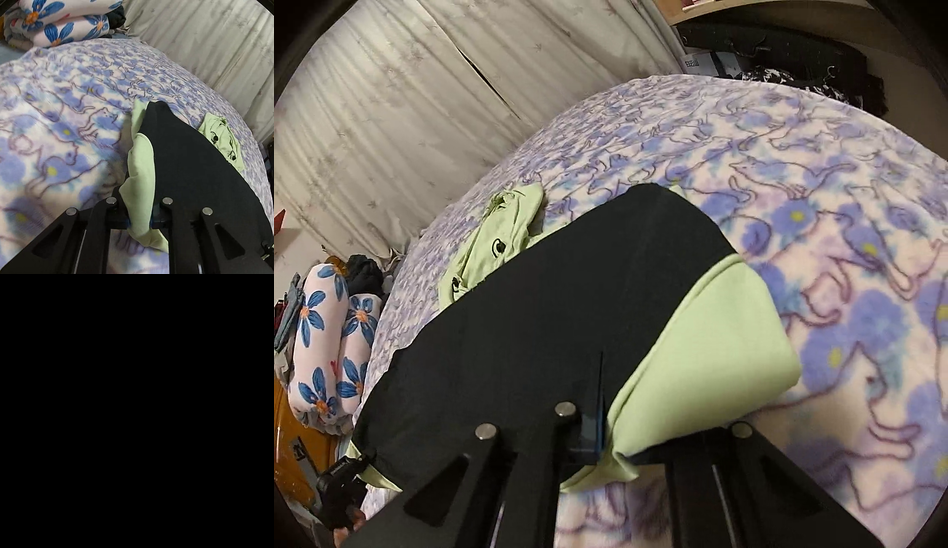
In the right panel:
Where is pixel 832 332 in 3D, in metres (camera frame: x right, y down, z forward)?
(0.133, 0.025, 0.112)

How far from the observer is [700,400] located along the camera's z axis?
0.234 feet

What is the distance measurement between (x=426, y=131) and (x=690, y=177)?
136.9cm

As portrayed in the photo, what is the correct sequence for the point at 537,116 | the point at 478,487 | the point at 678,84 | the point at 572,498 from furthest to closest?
the point at 537,116
the point at 678,84
the point at 572,498
the point at 478,487

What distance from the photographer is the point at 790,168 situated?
0.663ft

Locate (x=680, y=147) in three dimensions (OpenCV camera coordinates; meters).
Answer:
(0.101, -0.211, 0.330)

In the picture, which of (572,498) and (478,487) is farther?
(572,498)

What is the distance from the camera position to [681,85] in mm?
509

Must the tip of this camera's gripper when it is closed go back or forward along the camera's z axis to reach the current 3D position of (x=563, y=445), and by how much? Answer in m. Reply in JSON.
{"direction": "back", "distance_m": 0.062}

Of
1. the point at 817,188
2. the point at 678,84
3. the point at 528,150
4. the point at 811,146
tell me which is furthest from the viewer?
the point at 528,150

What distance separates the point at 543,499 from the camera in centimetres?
4.3

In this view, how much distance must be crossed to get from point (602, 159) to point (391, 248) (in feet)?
4.726

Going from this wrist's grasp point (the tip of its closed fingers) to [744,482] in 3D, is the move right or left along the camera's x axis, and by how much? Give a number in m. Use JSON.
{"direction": "right", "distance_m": 0.033}

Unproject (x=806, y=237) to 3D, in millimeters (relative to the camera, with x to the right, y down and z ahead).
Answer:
(149, -40, 153)

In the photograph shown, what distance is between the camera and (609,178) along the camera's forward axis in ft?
1.228

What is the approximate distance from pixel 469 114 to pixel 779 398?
1.456 metres

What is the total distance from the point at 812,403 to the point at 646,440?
106 millimetres

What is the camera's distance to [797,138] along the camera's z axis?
219 mm

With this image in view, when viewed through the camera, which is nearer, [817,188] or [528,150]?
[817,188]

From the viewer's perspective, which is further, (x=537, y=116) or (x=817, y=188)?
(x=537, y=116)

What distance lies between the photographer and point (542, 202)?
0.438 m

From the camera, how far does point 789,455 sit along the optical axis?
0.094 meters

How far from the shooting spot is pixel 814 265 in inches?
5.50

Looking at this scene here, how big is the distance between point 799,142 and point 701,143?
0.472ft

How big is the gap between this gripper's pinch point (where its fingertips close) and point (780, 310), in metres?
0.114

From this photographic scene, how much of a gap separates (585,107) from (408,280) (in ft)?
3.049

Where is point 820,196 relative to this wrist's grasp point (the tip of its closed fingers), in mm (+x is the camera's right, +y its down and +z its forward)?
(187, -121, 34)
